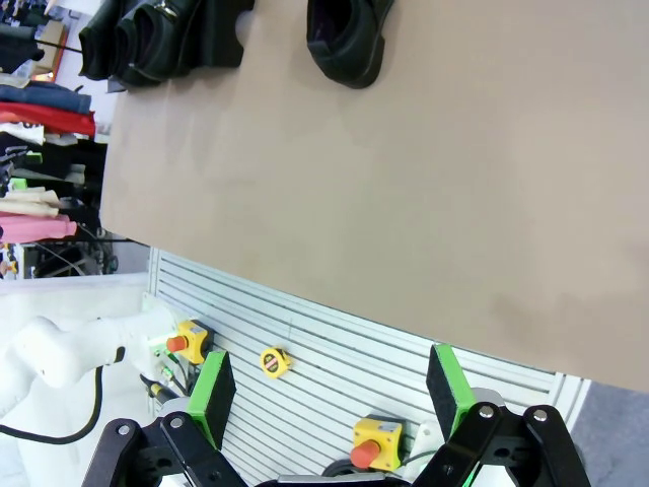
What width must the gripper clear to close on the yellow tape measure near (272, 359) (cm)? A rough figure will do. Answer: 6 centimeters.
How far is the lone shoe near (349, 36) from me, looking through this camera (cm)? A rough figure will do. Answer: 37 centimeters.
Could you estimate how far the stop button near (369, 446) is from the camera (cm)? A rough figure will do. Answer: 52 centimeters.
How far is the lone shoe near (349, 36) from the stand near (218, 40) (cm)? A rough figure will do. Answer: 27 centimeters.
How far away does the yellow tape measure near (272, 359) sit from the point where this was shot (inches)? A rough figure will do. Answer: 28 inches.
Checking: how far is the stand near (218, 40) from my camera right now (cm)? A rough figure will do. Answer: 52 centimeters.
